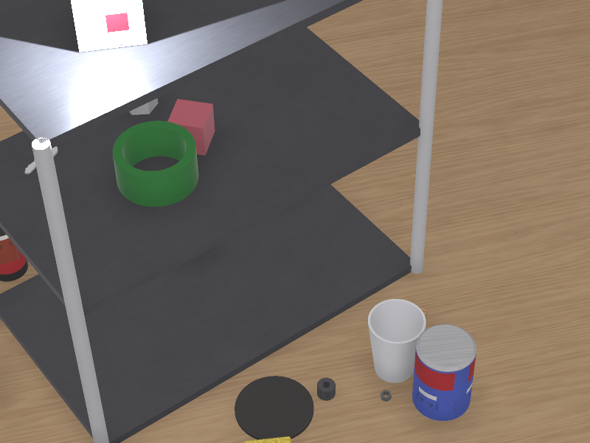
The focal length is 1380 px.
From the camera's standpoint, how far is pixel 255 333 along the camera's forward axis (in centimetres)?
183.5

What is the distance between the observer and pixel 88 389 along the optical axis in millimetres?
1614

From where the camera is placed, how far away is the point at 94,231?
161.6 centimetres

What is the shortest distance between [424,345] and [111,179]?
431 mm

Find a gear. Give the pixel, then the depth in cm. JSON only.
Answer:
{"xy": [326, 388], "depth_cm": 176.2}

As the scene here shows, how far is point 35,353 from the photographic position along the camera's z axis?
1818 millimetres

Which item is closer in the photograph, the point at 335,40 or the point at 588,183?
the point at 588,183

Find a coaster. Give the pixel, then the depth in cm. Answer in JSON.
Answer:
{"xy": [273, 407], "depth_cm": 176.0}

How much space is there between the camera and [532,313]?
6.124ft

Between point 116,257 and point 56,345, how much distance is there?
291 millimetres

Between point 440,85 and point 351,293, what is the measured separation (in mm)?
470

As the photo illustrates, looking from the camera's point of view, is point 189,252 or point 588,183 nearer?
point 189,252

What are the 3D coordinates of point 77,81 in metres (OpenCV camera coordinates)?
(-0.222, -0.142, 1.408)

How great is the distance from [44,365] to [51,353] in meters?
0.022

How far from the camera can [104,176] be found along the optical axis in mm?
1680

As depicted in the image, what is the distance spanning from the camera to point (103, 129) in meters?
1.738

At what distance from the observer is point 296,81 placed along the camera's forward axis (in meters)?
1.796

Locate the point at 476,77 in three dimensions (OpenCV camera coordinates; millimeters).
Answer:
(290, -230, 2208)

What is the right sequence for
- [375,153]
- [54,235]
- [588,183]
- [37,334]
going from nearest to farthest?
[54,235] → [375,153] → [37,334] → [588,183]
